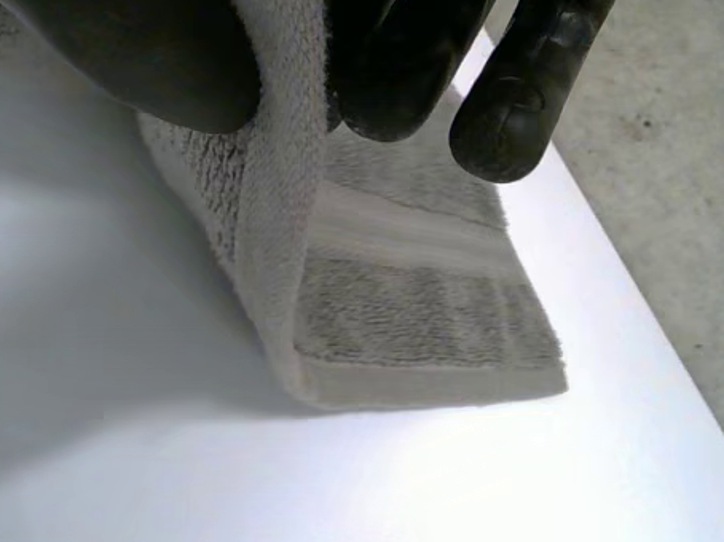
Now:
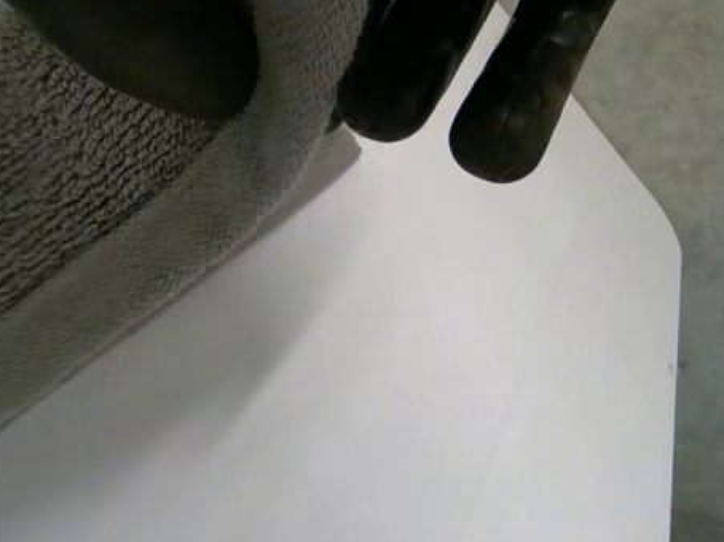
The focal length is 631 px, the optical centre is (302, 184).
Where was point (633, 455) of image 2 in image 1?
out of view
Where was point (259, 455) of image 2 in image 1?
out of view
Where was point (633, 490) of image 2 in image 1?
out of view
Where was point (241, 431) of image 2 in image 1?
out of view
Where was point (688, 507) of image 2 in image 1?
out of view
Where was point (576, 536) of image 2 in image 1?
out of view
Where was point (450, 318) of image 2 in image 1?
out of view
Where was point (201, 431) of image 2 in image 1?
out of view
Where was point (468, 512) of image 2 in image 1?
out of view
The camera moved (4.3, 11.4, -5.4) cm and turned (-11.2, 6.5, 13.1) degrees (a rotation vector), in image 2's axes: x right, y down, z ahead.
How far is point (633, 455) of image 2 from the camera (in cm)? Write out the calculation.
In image 1: out of view, so can't triangulate
Estimated depth ≈ 36.1 cm
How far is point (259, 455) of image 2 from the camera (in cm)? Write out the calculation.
In image 1: out of view, so can't triangulate
Estimated depth ≈ 19.6 cm
